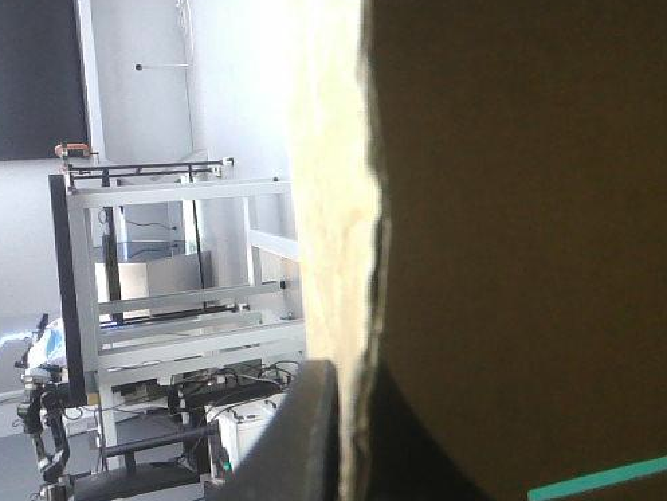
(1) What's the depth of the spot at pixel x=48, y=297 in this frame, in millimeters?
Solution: About 4028 mm
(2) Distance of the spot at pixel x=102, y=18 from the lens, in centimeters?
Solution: About 466.3 cm
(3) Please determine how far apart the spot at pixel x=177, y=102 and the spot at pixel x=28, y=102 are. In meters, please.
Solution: About 1.082 m
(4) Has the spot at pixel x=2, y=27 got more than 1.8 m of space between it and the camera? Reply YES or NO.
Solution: YES
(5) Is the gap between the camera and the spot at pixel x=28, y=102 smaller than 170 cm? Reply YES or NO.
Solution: NO
